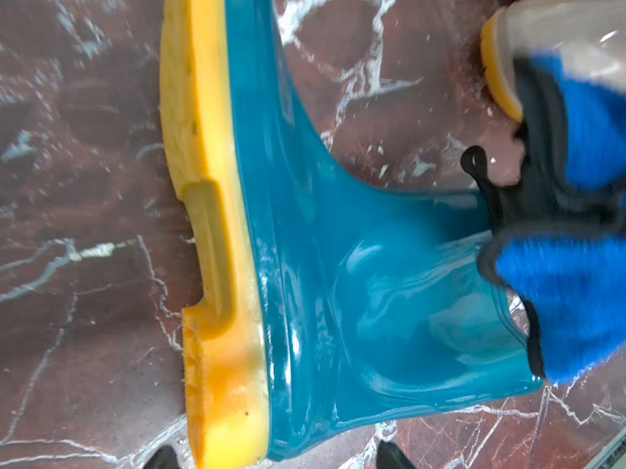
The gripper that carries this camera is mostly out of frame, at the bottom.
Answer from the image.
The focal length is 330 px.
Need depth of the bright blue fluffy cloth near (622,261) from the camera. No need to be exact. Roughly 139 mm.
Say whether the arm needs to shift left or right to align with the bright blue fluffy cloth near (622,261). Right.
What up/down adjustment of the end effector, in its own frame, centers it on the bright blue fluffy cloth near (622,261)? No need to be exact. 29 mm up.
